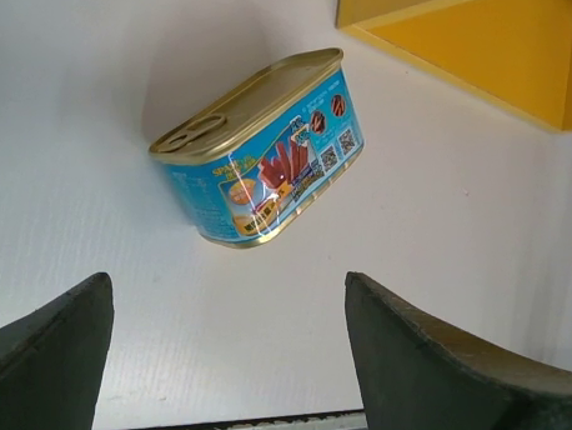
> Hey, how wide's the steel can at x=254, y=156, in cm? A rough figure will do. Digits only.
9
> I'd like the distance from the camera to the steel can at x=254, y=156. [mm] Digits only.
198
